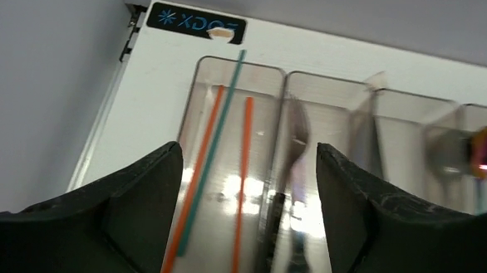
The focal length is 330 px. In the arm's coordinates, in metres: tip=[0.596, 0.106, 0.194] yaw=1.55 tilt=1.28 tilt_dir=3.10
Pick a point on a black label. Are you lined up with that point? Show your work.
Black label: pixel (193, 22)
Going straight down, the gripper lands at: (239, 201)
Gap right in the image ≈ -0.058 m
Gap up in the image ≈ 0.194 m
Image right, in the arm's axes = (cos(yaw), sin(yaw)) = (cos(1.55), sin(1.55)) = (0.021, 1.000)
Image up, in the arm's axes = (-sin(yaw), cos(yaw)) = (-1.000, 0.021)
Move = gap right * image right + gap up * image up = -0.058 * (0.021, 1.000) + 0.194 * (-1.000, 0.021) = (-0.195, -0.054) m
Goal = tip + move = (0.596, 0.106) + (-0.195, -0.054) = (0.401, 0.052) m
Distance to move = sqrt((-0.195)^2 + (-0.054)^2) = 0.202 m
Lined up (within 0.02 m)? 0.202 >= 0.02, so no
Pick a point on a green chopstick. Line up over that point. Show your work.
Green chopstick: pixel (184, 243)
Going straight down, the gripper lands at: (239, 201)
Gap right in the image ≈ -0.048 m
Gap up in the image ≈ -0.038 m
Image right, in the arm's axes = (cos(yaw), sin(yaw)) = (cos(1.55), sin(1.55)) = (0.021, 1.000)
Image up, in the arm's axes = (-sin(yaw), cos(yaw)) = (-1.000, 0.021)
Move = gap right * image right + gap up * image up = -0.048 * (0.021, 1.000) + (-0.038) * (-1.000, 0.021) = (0.037, -0.049) m
Goal = tip + move = (0.596, 0.106) + (0.037, -0.049) = (0.633, 0.057) m
Distance to move = sqrt(0.037^2 + (-0.049)^2) = 0.061 m
Already lined up (within 0.02 m)? 0.061 >= 0.02, so no
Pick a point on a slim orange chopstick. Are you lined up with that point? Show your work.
Slim orange chopstick: pixel (248, 120)
Going straight down, the gripper lands at: (239, 201)
Gap right in the image ≈ 0.006 m
Gap up in the image ≈ 0.079 m
Image right, in the arm's axes = (cos(yaw), sin(yaw)) = (cos(1.55), sin(1.55)) = (0.021, 1.000)
Image up, in the arm's axes = (-sin(yaw), cos(yaw)) = (-1.000, 0.021)
Move = gap right * image right + gap up * image up = 0.006 * (0.021, 1.000) + 0.079 * (-1.000, 0.021) = (-0.079, 0.008) m
Goal = tip + move = (0.596, 0.106) + (-0.079, 0.008) = (0.517, 0.114) m
Distance to move = sqrt((-0.079)^2 + 0.008^2) = 0.079 m
Lined up (within 0.02 m)? 0.079 >= 0.02, so no
